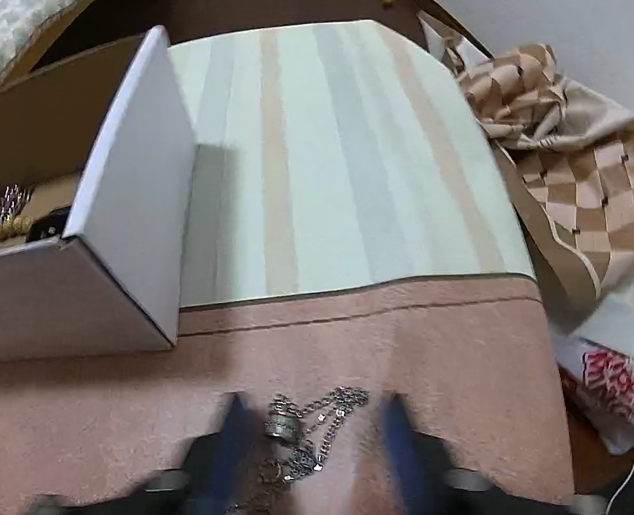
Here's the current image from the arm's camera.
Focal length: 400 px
(1) From the viewpoint of this shot, is the white cardboard box near [11, 276] under 16 cm away? Return a boolean.
Solution: true
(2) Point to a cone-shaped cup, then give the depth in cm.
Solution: cone-shaped cup not found
